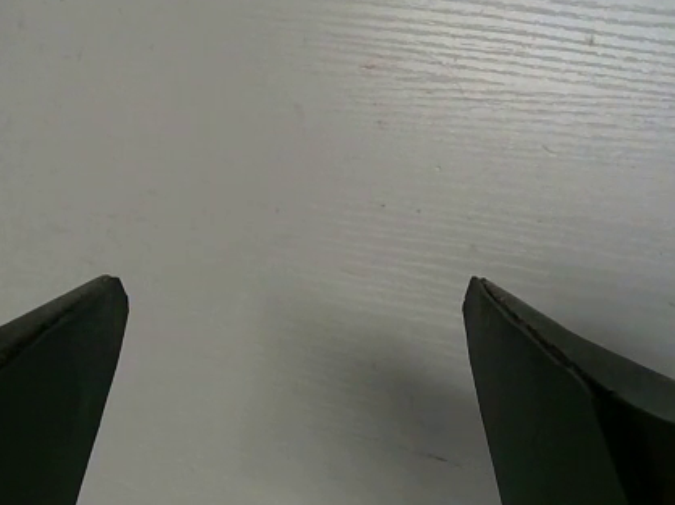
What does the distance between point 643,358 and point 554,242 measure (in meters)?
0.047

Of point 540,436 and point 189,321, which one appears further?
point 189,321

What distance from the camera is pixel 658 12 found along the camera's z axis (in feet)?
0.644

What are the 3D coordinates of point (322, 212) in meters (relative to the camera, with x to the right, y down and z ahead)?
(-0.006, -0.016, 0.246)

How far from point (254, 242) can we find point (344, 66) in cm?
7.9

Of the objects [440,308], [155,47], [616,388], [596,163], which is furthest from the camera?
[155,47]

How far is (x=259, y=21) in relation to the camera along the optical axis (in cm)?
24.7

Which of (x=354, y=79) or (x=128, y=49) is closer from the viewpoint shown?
(x=354, y=79)

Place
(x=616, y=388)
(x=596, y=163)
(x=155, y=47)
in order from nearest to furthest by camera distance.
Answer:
(x=616, y=388) < (x=596, y=163) < (x=155, y=47)

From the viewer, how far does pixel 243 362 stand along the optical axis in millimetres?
266

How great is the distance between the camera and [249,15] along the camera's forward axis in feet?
0.816

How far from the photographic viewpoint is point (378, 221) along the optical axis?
0.238 m

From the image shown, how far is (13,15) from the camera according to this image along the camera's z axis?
295 mm

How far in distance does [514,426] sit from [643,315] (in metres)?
0.114

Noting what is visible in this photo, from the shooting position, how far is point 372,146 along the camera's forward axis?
0.773 ft

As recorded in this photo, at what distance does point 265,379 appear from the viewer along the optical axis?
0.263 meters

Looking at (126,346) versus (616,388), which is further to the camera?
(126,346)

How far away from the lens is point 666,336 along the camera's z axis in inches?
8.09

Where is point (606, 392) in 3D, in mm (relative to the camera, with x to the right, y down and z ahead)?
(35, 18, 85)

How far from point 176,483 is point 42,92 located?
19.2 cm

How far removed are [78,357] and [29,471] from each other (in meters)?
0.024

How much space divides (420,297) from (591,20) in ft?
0.362

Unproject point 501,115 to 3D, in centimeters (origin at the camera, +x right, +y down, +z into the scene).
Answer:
(5.6, -4.7, 21.7)
